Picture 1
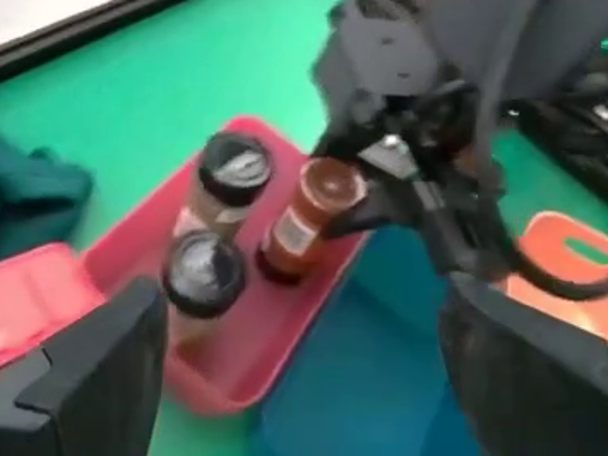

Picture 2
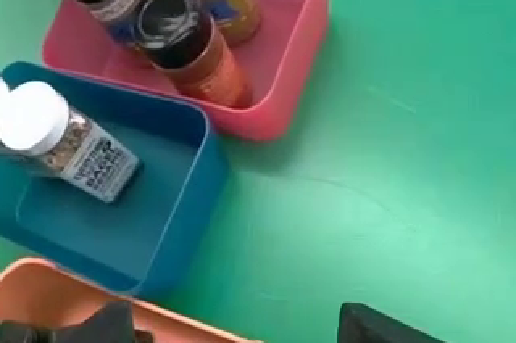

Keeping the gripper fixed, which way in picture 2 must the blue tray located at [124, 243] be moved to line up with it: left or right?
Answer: right
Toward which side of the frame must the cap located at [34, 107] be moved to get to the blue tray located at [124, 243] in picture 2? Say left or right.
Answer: right
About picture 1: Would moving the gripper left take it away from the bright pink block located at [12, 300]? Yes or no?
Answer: No
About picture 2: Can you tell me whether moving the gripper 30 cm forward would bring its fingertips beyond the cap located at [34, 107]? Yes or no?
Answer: Yes
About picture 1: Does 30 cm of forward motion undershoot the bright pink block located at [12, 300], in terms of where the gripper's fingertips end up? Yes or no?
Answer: No
